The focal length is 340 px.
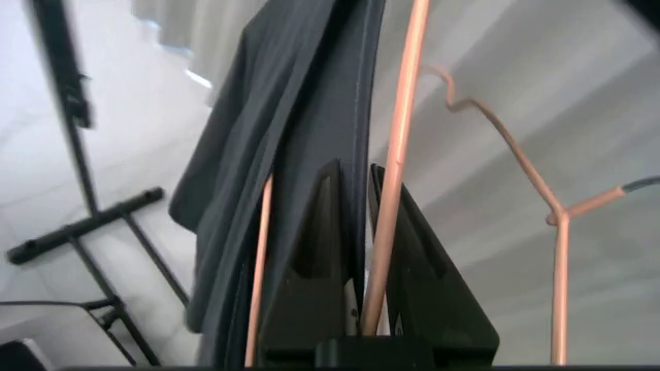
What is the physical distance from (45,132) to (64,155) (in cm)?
9.8

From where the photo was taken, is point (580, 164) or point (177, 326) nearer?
point (580, 164)

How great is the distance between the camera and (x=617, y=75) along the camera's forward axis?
0.542 meters

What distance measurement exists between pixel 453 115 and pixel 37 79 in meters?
1.330

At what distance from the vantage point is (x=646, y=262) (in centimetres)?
63.8

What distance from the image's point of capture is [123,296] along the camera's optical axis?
36.15 inches

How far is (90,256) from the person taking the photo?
930 mm

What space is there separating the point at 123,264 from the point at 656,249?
126.3 cm

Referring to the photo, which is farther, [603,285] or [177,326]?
[177,326]

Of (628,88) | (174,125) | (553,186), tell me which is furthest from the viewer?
(174,125)

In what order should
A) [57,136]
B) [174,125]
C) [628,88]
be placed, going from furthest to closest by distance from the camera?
[174,125] > [57,136] > [628,88]

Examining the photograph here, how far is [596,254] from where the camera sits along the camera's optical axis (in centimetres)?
68.6

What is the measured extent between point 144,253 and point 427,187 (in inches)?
33.32

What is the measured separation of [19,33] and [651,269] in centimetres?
192.8

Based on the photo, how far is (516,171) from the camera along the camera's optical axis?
0.719 meters

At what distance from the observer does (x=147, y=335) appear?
35.44 inches

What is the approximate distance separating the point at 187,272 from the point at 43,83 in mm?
816

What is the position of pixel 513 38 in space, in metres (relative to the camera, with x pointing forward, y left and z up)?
(0.618, -0.349, 0.275)

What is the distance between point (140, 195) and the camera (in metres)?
1.046

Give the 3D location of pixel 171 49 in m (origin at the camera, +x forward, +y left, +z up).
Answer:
(1.418, 0.666, 0.580)

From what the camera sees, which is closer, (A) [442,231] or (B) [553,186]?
(B) [553,186]

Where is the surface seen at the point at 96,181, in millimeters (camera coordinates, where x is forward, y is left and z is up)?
(1038, 726, 10)

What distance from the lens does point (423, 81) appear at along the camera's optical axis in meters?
0.779
